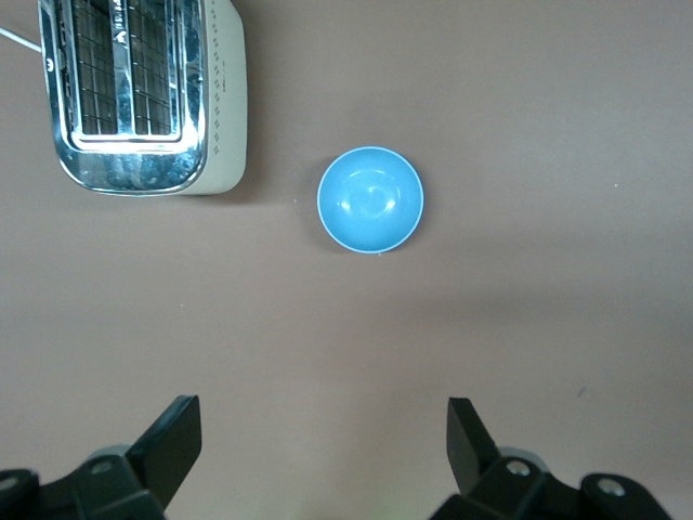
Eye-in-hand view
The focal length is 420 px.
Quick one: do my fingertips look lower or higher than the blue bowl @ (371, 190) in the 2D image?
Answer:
lower
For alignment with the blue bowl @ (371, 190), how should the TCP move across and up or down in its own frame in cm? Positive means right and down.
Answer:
[3.9, -12.6]
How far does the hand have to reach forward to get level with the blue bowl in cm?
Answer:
40.9
